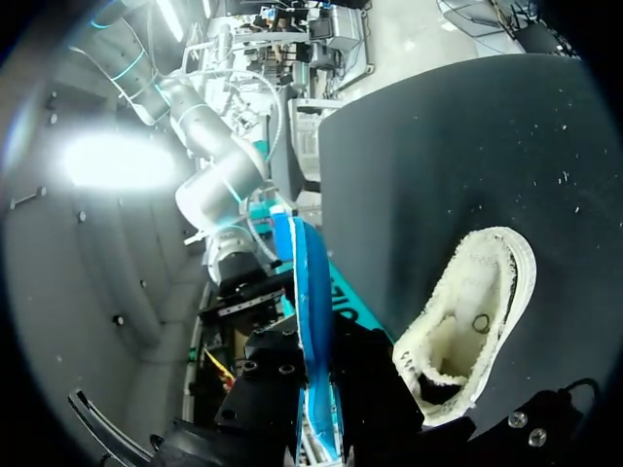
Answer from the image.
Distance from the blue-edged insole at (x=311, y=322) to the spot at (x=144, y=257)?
Around 390.7 cm

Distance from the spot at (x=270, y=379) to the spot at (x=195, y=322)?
Around 439.8 cm

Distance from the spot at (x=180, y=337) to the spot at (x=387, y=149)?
Around 390.9 cm

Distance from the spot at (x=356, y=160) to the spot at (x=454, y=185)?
Around 22.1 cm

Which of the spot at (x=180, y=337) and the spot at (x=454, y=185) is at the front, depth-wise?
The spot at (x=454, y=185)

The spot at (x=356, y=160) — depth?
Around 36.2 cm

